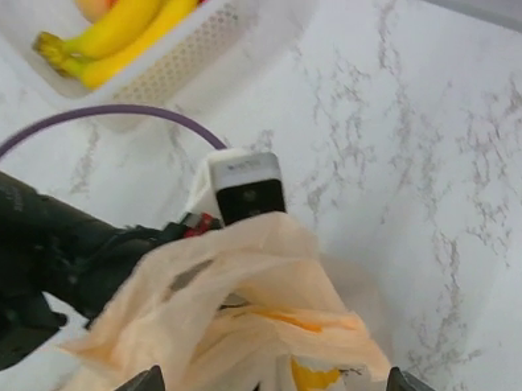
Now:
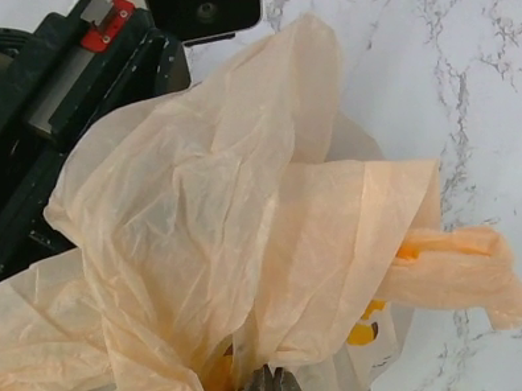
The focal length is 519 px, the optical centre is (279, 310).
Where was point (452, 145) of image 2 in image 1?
[447, 293]
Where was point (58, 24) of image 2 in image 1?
[174, 227]
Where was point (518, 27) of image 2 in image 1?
[495, 208]
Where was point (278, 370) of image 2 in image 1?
moved
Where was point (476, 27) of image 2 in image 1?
[463, 208]
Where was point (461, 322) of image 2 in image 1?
out of view
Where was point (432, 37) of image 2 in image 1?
[430, 216]
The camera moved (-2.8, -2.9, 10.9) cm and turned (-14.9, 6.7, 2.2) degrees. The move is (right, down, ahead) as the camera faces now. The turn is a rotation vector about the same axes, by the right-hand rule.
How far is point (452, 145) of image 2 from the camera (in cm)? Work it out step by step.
Match in image 1: (447, 293)
Lens distortion: small
With the camera's turn undone = (447, 293) rotated by (14.9, -6.7, -2.2) degrees = (384, 151)
Disparity in x = 384 - 452 = -68 px
Pixels from centre = 384 - 279 = 105 px
Depth = (focal length * move right - pixels from centre * move ahead) / disparity = (519 * (-2.8) - 105 * 10.9) / (-68) = (-1453.2 - 1144.5) / (-68) = -2597.7 / (-68) = 38.2 cm
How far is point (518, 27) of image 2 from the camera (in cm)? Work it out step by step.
Match in image 1: (495, 208)
Lens distortion: small
With the camera's turn undone = (495, 208) rotated by (14.9, -6.7, -2.2) degrees = (436, 57)
Disparity in x = 436 - 518 = -82 px
Pixels from centre = 436 - 279 = 157 px
Depth = (focal length * move right - pixels from centre * move ahead) / disparity = (519 * (-2.8) - 157 * 10.9) / (-82) = (-1453.2 - 1711.3) / (-82) = -3164.5 / (-82) = 38.6 cm
